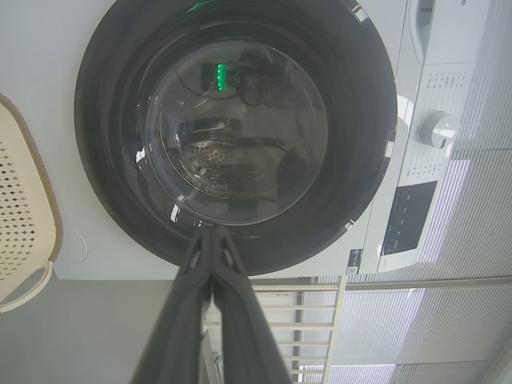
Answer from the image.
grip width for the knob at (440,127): 4.8 cm.
